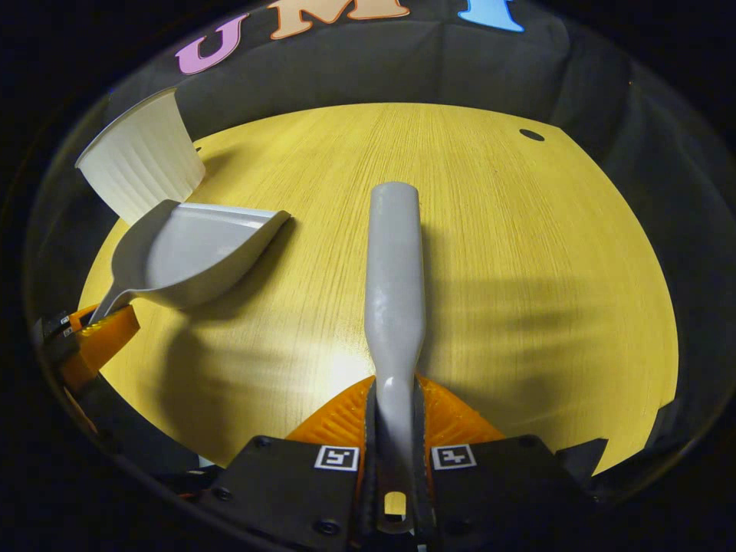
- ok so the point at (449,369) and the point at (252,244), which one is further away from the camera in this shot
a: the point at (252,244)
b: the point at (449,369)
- a
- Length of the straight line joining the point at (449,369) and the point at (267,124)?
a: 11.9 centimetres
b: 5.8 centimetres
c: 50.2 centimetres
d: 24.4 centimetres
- c
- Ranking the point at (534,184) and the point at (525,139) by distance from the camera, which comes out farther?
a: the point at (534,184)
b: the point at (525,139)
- b
